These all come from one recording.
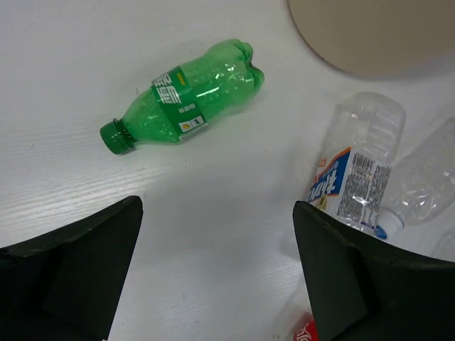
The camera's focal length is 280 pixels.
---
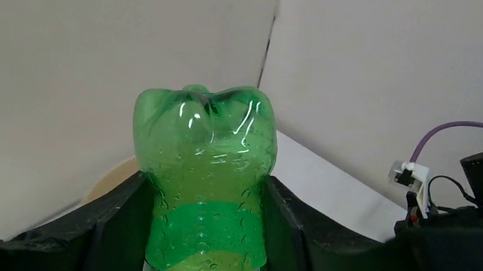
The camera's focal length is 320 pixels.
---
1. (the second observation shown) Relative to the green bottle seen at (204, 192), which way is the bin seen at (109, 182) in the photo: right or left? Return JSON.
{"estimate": "left"}
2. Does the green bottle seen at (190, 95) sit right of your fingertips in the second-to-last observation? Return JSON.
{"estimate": false}
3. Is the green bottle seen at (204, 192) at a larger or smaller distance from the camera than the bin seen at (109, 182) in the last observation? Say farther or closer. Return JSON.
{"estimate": "closer"}
